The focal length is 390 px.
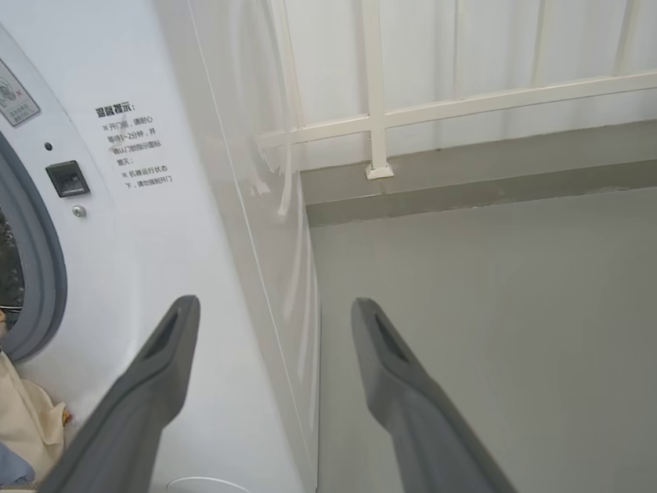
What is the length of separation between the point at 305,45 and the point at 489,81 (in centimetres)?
43.1

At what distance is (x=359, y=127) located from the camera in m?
0.940

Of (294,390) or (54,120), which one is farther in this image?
(294,390)

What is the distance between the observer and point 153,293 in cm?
23.9

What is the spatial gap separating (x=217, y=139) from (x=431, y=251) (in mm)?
729

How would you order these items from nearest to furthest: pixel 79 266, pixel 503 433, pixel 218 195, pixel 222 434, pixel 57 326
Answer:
pixel 218 195
pixel 79 266
pixel 57 326
pixel 222 434
pixel 503 433

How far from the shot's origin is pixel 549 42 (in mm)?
904

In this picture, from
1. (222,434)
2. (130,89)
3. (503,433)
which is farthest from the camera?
(503,433)

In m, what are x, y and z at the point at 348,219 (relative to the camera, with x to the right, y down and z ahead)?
(0.047, -0.066, 1.009)

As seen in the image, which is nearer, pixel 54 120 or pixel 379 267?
pixel 54 120

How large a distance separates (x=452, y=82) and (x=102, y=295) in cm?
91.5

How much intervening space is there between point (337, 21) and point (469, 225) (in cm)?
54.4

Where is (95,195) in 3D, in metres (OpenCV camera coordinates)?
(-0.143, -0.031, 0.217)

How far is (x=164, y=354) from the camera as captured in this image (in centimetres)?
7.7

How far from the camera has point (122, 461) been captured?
0.185ft

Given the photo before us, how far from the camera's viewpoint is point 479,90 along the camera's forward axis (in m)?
0.957

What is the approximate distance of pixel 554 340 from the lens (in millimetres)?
641

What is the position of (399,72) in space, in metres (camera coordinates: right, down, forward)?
(0.162, -0.402, 0.926)

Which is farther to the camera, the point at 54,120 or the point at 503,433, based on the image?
the point at 503,433

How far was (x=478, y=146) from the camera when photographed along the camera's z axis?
1.129m

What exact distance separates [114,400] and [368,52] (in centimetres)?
91.6

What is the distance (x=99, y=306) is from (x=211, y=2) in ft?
0.739

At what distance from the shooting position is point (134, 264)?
0.756ft
